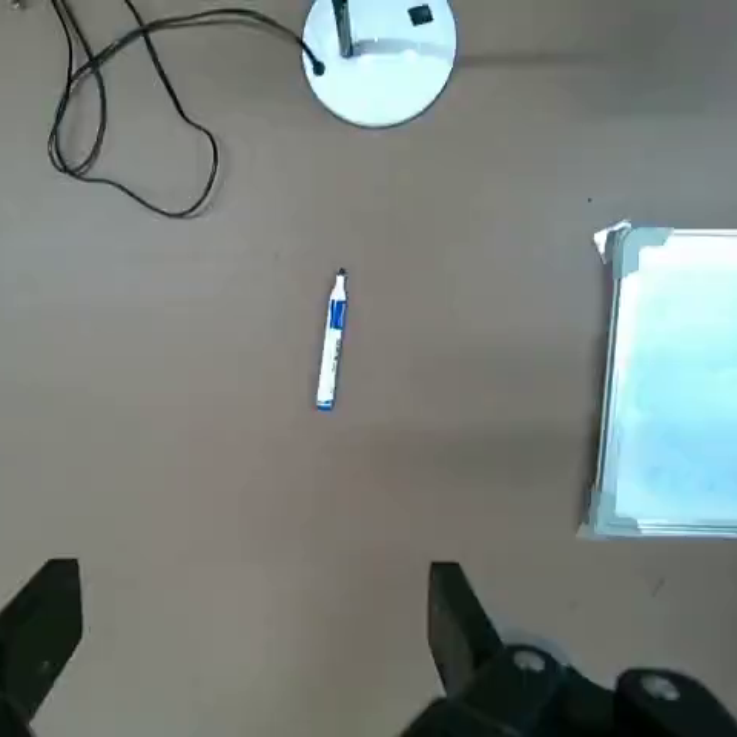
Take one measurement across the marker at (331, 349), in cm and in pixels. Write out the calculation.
Real size: about 13.8 cm
Edge pixels: (323, 410), (342, 269)
Apparent size = sqrt((342 - 323)^2 + (410 - 269)^2) = 142 px
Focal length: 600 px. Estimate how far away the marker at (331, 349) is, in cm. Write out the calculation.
Distance = focal length * real size / apparent size = 600 * 13.8 / 142 = 58.3 cm
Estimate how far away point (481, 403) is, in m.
0.58
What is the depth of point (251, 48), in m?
0.56
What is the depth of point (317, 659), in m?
0.62
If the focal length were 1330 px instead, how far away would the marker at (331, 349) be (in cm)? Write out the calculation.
Distance = focal length * real size / apparent size = 1330 * 13.8 / 142 = 129.3 cm
